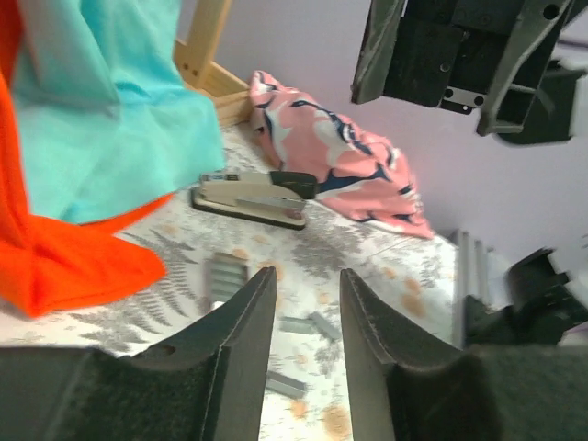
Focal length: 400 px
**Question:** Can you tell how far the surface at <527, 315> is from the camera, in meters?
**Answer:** 0.420 m

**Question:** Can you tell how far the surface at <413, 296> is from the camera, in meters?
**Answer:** 0.533 m

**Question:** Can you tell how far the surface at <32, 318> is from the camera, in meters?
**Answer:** 0.300 m

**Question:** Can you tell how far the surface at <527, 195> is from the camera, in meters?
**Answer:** 0.697 m

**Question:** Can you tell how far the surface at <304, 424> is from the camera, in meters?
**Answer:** 0.327 m

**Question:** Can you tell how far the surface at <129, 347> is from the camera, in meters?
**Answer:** 0.314 m

